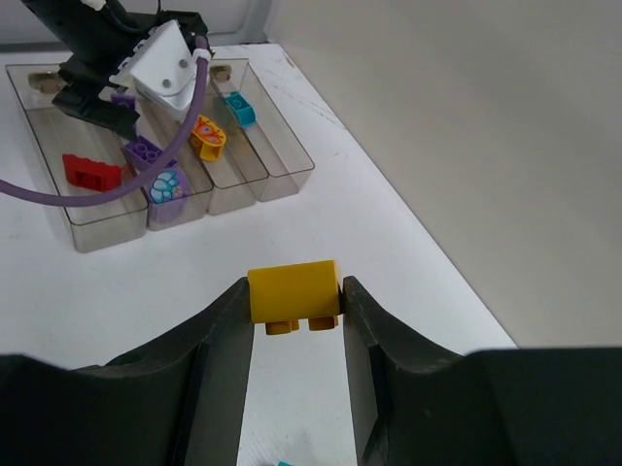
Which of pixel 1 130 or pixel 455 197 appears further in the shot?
pixel 455 197

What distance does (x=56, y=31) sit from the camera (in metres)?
0.287

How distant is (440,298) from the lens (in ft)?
1.937

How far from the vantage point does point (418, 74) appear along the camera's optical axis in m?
0.583

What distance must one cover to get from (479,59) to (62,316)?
58.5cm

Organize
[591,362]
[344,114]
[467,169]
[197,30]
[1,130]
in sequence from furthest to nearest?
[344,114], [467,169], [1,130], [197,30], [591,362]

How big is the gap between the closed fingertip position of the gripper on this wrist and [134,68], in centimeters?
21.8

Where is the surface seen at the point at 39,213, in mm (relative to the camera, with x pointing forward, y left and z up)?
(423, 305, 25)

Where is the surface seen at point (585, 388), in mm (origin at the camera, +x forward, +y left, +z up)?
(32, -23, -13)

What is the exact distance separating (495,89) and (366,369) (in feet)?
1.764

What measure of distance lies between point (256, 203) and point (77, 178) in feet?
0.722

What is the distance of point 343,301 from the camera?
0.130 meters

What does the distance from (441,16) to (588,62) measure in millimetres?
200

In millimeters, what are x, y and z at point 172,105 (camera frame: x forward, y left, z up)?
(283, 104, 96)

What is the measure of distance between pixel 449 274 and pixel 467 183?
14.9 centimetres

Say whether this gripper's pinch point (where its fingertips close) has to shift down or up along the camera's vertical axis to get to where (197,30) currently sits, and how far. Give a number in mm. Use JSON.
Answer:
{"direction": "up", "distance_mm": 197}

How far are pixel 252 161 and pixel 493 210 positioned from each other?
356 millimetres

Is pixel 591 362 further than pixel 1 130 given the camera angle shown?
No

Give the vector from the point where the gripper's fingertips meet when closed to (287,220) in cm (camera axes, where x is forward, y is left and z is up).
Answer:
(40.5, 3.2, 4.0)

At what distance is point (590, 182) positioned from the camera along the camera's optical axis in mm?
460

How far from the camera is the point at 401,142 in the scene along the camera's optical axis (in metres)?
0.641

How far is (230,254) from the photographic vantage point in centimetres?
48.9

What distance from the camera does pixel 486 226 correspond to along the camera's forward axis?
1.888 ft

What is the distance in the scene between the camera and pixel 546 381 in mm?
32

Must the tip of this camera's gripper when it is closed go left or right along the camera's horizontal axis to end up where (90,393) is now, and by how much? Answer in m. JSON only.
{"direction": "left", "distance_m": 0.021}

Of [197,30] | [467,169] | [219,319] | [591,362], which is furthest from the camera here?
[467,169]

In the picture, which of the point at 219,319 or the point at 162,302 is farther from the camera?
the point at 162,302
